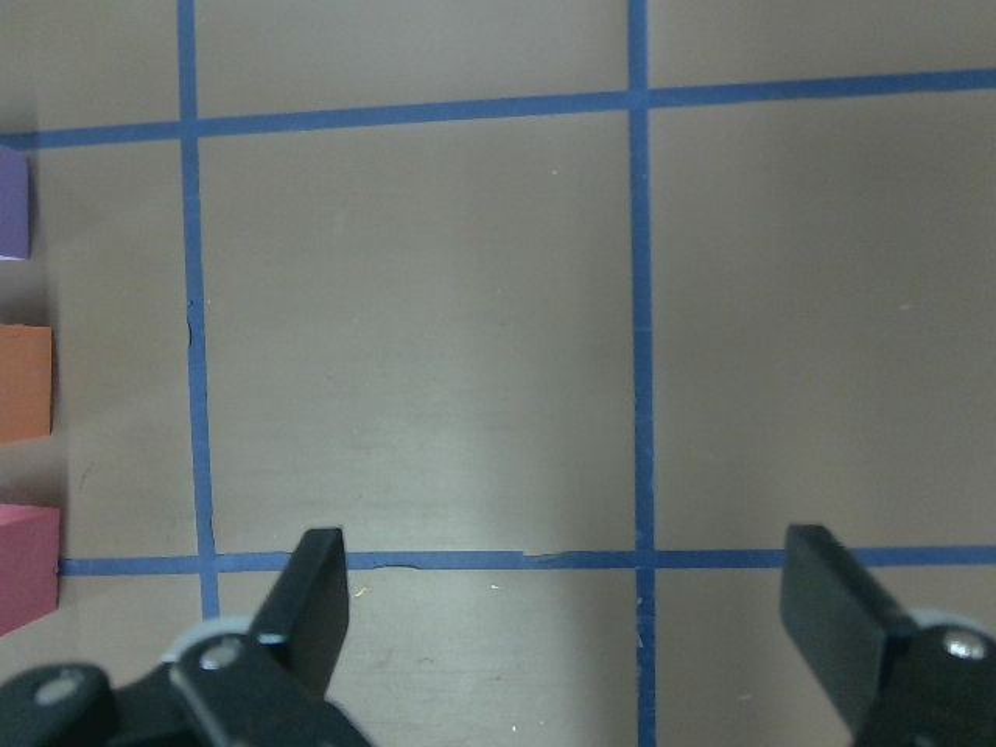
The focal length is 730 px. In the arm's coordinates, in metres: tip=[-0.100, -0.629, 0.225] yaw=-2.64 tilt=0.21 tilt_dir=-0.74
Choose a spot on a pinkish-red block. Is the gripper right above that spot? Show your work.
Pinkish-red block: pixel (28, 528)
Spot straight below the gripper: (572, 442)
Gap right in the image ≈ -0.289 m
Gap up in the image ≈ -0.043 m
Image right, in the arm's axes = (cos(yaw), sin(yaw)) = (cos(-2.64), sin(-2.64)) = (-0.877, -0.481)
Image up, in the arm's axes = (-sin(yaw), cos(yaw)) = (0.481, -0.877)
Move = gap right × image right + gap up × image up = -0.289 × (-0.877, -0.481) + (-0.043) × (0.481, -0.877) = (0.233, 0.177) m
New position = tip + move = (-0.100, -0.629) + (0.233, 0.177) = (0.133, -0.452) m
Distance to move = √(0.233² + 0.177²) = 0.293 m
Lined up (within 0.02 m)? 0.293 ≥ 0.02, so no
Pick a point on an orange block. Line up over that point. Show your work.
Orange block: pixel (25, 346)
Spot straight below the gripper: (572, 442)
Gap right in the image ≈ -0.289 m
Gap up in the image ≈ 0.055 m
Image right, in the arm's axes = (cos(yaw), sin(yaw)) = (cos(-2.64), sin(-2.64)) = (-0.877, -0.481)
Image up, in the arm's axes = (-sin(yaw), cos(yaw)) = (0.481, -0.877)
Move = gap right × image right + gap up × image up = -0.289 × (-0.877, -0.481) + 0.055 × (0.481, -0.877) = (0.280, 0.091) m
New position = tip + move = (-0.100, -0.629) + (0.280, 0.091) = (0.180, -0.538) m
Distance to move = √(0.280² + 0.091²) = 0.294 m
Lined up already (within 0.02 m)? 0.294 ≥ 0.02, so no
